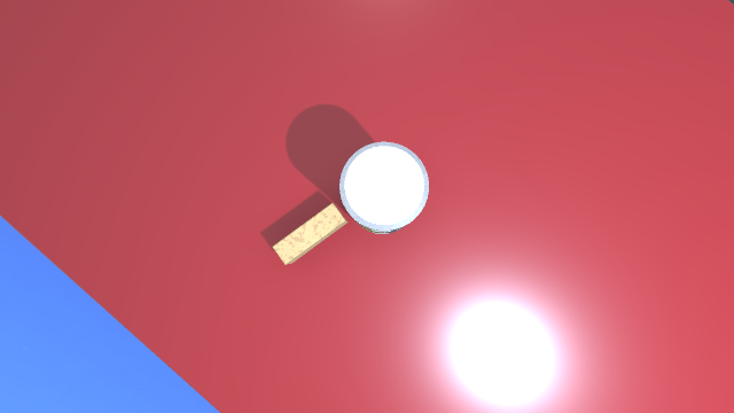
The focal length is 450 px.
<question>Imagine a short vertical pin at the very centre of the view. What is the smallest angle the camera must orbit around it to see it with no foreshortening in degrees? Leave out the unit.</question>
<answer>85</answer>
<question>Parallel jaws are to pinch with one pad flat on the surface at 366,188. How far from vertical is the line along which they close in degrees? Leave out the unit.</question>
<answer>0</answer>
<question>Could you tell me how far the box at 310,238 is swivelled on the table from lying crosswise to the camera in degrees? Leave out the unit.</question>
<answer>36</answer>
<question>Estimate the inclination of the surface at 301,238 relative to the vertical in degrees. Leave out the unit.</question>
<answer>90</answer>
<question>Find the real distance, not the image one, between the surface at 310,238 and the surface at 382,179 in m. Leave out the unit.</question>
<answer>0.12</answer>
